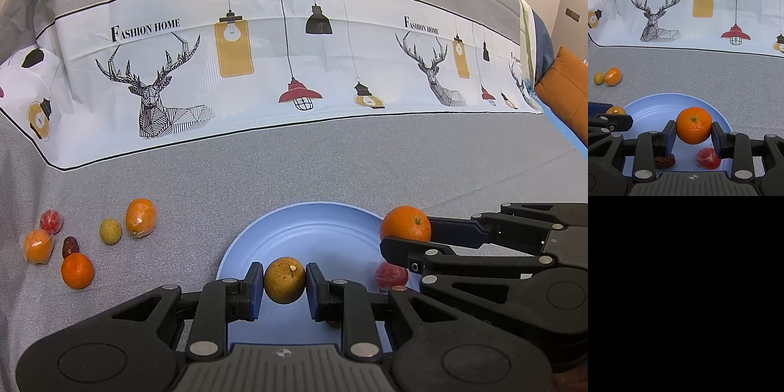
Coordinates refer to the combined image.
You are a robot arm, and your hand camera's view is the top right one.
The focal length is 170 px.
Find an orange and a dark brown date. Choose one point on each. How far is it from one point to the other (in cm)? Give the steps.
Orange: at (694, 125), depth ≈ 13.7 cm
Dark brown date: at (664, 162), depth ≈ 20.8 cm
Difference in the image plane ≈ 8.0 cm
Depth difference = 20.8 − 13.7 = 7.1 cm
Distance = √(difference in the image plane² + depth difference²) = √(8.0² + 7.1²) = 10.7 cm
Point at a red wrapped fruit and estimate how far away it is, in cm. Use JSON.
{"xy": [708, 158], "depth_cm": 20.5}
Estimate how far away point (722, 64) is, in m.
0.376
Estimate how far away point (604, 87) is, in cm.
34.1
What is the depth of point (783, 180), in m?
0.049
